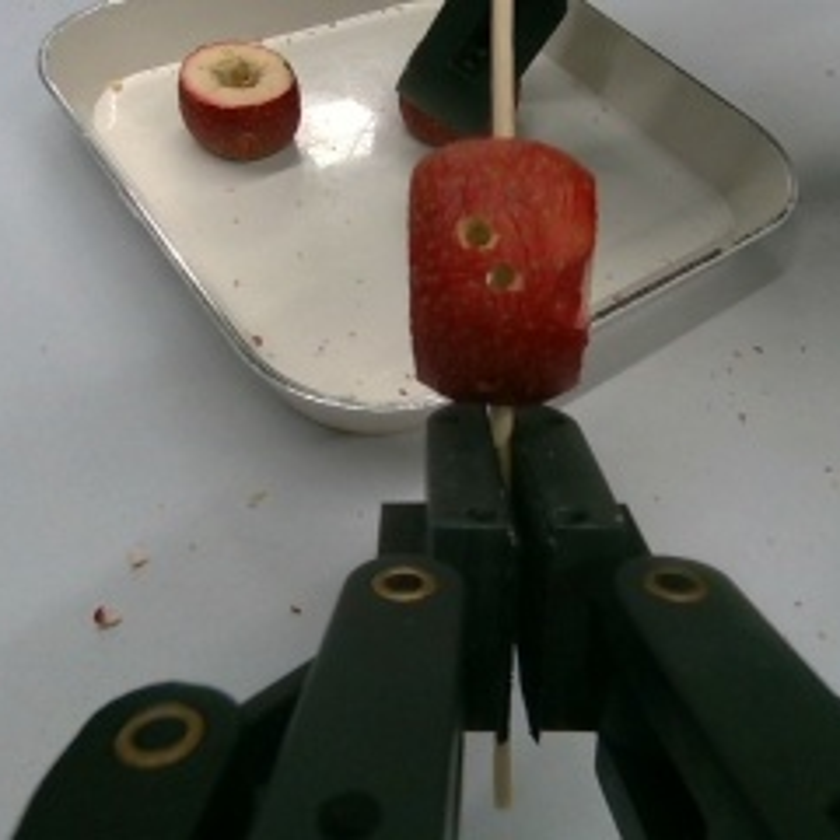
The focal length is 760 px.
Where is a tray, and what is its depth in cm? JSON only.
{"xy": [278, 229], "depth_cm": 17.8}
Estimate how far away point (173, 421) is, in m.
0.15
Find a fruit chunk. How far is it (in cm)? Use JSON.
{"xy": [502, 211], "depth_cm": 7.6}
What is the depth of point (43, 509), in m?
0.14
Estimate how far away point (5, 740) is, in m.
0.11
